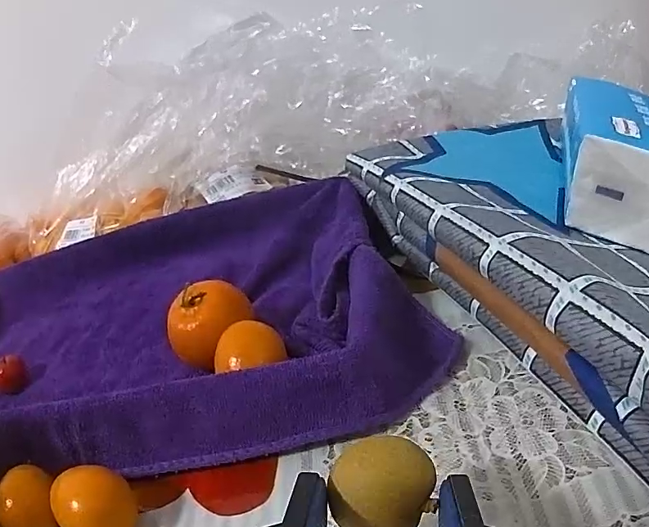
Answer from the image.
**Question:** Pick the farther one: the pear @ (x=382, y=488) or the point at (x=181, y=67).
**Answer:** point at (x=181, y=67)

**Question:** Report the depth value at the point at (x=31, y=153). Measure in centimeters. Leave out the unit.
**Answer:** 50.8

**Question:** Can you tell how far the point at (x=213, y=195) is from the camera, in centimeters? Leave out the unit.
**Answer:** 40.6

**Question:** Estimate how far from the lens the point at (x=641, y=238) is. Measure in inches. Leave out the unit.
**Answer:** 9.0

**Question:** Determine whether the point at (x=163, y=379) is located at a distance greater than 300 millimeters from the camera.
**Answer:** no

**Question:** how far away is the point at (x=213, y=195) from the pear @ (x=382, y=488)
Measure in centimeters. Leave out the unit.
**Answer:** 33.8

